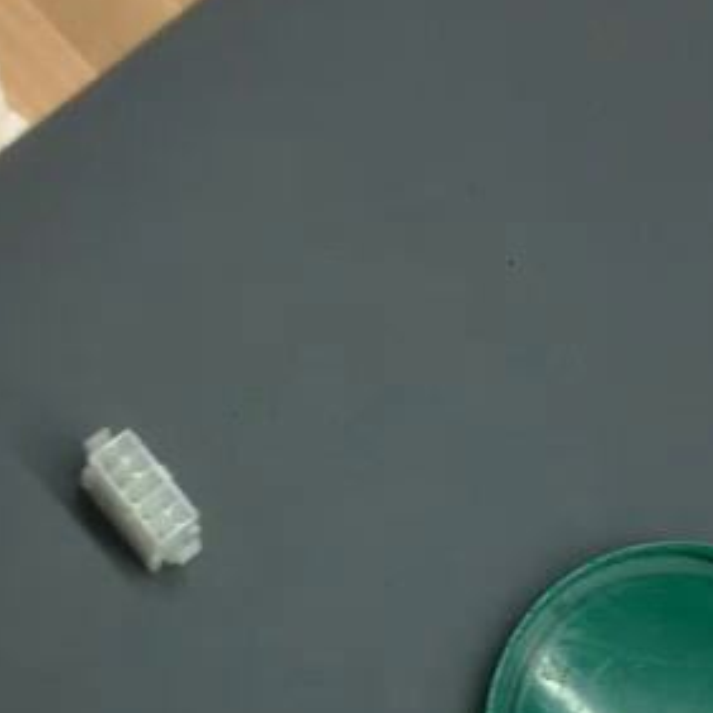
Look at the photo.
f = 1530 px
Input: If this picture were projected onto a translucent screen, which side would the white terminal be on for someone watching from behind it: left or right?
A) right
B) left
Output: A
Input: If the white terminal were pushed to the right in the image, would it end up nearer the photo's centre?
A) no
B) yes
Output: B
